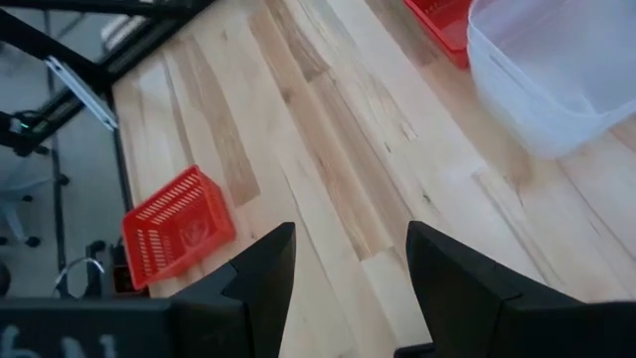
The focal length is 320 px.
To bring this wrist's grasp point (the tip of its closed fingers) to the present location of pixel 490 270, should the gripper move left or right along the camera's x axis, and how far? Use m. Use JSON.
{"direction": "right", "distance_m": 0.026}

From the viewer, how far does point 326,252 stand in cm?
39.9

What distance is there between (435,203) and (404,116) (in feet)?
0.381

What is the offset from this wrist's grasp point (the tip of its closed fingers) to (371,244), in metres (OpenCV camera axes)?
(0.047, 0.055, 0.271)

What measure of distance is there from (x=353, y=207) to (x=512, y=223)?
17.2 cm

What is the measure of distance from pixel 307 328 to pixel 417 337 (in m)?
0.127

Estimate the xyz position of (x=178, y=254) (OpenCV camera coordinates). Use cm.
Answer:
(-21.7, 11.0, 48.7)

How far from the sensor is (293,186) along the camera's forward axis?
1.448 ft

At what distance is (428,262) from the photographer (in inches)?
3.39

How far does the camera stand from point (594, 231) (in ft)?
0.990

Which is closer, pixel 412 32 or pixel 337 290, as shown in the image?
pixel 337 290

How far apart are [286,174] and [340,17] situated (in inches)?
10.10

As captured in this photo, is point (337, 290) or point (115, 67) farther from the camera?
point (115, 67)

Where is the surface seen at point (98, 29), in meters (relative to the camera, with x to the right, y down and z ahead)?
(-0.503, -0.343, 0.722)

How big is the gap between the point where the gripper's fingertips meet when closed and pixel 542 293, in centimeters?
5.8

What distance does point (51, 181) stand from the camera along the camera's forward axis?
231.0 centimetres

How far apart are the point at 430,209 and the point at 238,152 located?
0.293 m

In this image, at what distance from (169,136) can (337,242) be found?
0.370m

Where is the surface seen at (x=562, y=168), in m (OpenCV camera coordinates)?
(0.244, -0.013, 0.324)

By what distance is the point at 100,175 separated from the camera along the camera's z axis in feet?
6.928

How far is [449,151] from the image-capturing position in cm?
37.3

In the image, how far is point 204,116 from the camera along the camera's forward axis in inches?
21.60

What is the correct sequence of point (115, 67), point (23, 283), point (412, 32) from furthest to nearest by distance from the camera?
point (23, 283)
point (115, 67)
point (412, 32)

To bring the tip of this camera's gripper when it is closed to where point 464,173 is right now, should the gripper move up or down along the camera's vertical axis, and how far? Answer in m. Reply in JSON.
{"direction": "up", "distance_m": 0.027}

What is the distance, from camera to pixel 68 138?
2381 millimetres

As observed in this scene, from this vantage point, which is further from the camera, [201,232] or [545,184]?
[201,232]

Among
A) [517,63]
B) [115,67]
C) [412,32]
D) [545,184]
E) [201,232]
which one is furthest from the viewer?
[115,67]
